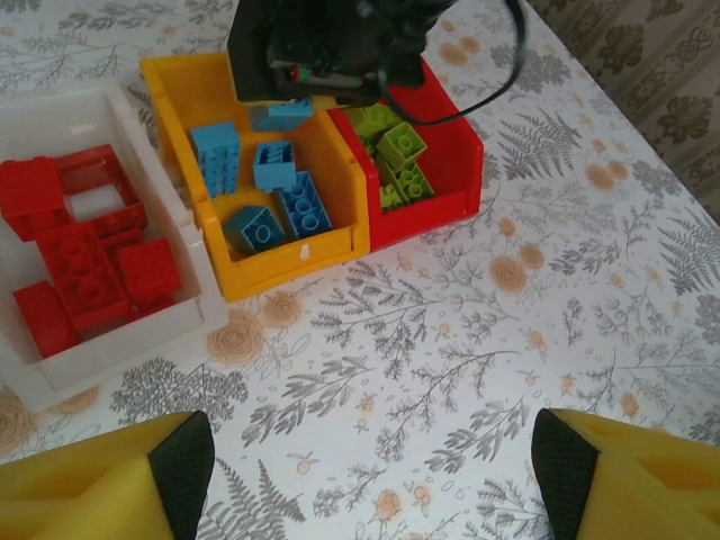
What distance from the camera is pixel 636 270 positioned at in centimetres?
48.3

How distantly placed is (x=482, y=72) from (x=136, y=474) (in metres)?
0.59

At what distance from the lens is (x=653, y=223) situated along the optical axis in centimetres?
52.6

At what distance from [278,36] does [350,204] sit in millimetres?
147

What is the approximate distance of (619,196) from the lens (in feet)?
1.74

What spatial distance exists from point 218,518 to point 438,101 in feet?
1.21

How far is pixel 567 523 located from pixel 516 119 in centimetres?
53.2

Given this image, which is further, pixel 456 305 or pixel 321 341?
pixel 456 305

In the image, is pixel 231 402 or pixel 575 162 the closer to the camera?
pixel 231 402

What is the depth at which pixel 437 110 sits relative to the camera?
402mm

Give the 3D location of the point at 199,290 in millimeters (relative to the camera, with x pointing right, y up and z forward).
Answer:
(-106, -13, 283)

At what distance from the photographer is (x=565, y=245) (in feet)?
1.53

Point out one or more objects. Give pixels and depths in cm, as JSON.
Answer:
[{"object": "red bin", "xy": [450, 169], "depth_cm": 40.6}, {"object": "white bin", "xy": [180, 242], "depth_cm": 27.2}, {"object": "yellow-orange bin", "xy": [186, 96], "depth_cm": 34.0}]

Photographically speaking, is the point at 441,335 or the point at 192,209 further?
the point at 441,335

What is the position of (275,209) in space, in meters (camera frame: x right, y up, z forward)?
(-0.076, 0.052, 0.377)

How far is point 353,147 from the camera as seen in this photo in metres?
0.33

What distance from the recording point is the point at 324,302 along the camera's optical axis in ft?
1.18

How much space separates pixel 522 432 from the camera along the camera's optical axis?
0.36 metres
